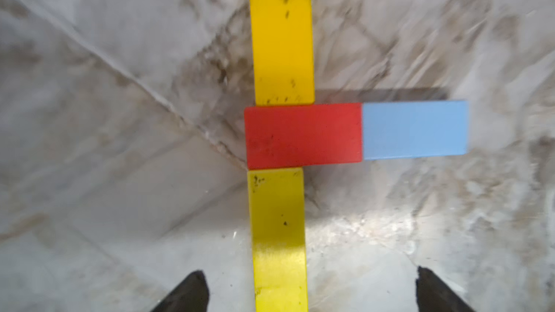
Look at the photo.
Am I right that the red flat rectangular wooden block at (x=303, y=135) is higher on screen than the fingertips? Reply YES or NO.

YES.

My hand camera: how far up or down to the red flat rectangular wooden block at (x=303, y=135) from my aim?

Up 32 mm.

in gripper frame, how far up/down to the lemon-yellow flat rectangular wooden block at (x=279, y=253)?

Down 25 mm.

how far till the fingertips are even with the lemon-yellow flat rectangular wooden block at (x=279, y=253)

Around 34 mm.

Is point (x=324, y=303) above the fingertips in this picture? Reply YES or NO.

NO.

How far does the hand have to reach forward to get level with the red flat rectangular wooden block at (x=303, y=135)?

Around 56 mm.

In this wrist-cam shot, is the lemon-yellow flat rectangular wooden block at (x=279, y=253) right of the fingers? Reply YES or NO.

NO.

